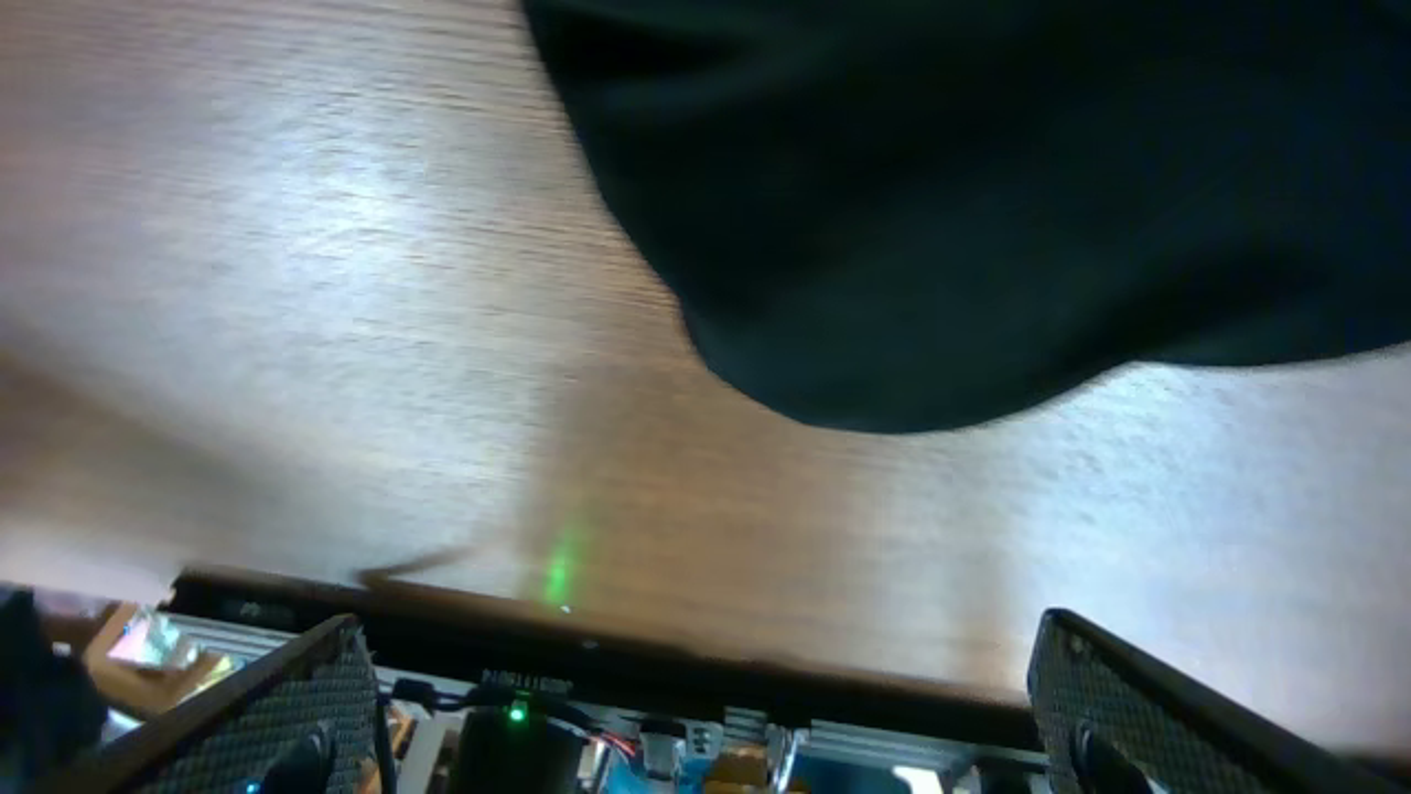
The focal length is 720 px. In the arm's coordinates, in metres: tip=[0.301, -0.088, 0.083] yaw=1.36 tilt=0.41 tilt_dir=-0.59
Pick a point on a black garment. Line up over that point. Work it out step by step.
Black garment: at (962, 199)
Where the gripper would land: (760, 322)
Error right in the image ≈ 0.032 m
Error up in the image ≈ 0.026 m
Image right, in the arm's axes = (cos(yaw), sin(yaw)) = (cos(1.36), sin(1.36)) = (0.209, 0.978)
Image up, in the arm's axes = (-sin(yaw), cos(yaw)) = (-0.978, 0.209)
Move = error right × image right + error up × image up = 0.032 × (0.209, 0.978) + 0.026 × (-0.978, 0.209) = (-0.019, 0.037) m
New position = tip + move = (0.301, -0.088) + (-0.019, 0.037) = (0.282, -0.051) m
Length of the move = √((-0.019)² + 0.037²) = 0.042 m
Already lined up (within 0.02 m)? 0.042 ≥ 0.02, so no
